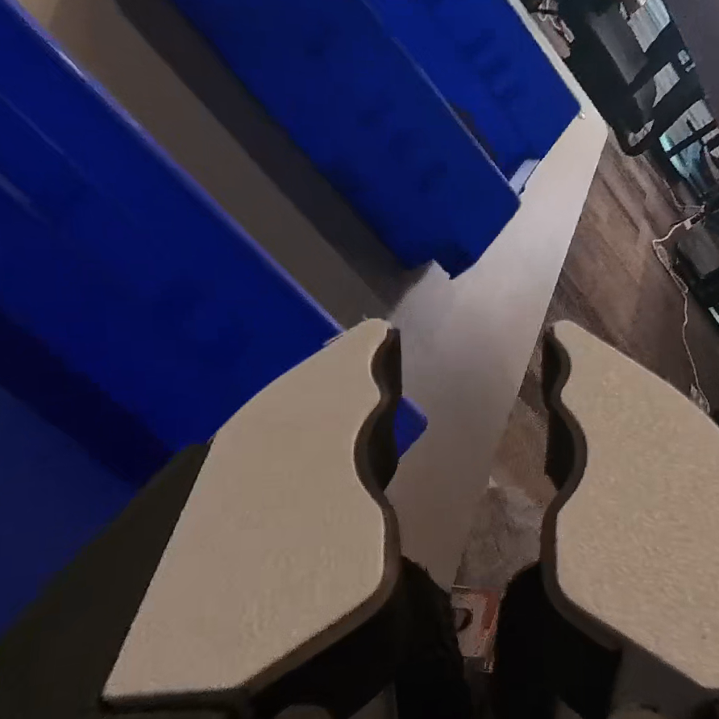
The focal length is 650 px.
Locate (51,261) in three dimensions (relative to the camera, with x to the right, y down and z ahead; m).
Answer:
(-0.101, -0.033, 0.249)

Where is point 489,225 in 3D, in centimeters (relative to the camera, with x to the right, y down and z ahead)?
(8.2, -8.0, 38.2)

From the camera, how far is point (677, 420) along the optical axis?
0.090 metres

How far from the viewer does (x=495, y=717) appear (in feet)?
0.966

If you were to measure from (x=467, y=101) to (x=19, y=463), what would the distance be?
43.9cm

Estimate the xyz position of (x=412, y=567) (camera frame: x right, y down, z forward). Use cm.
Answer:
(3.1, 10.6, 32.7)

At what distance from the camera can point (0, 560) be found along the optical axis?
0.766 ft

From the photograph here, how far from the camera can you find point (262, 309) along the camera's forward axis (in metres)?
0.231

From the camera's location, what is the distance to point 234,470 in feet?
0.305

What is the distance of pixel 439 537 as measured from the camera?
1.168 feet

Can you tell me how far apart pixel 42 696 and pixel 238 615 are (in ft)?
0.060

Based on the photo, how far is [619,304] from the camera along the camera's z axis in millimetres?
2470

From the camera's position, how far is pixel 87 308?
0.256 meters

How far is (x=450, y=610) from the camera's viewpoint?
1.054ft
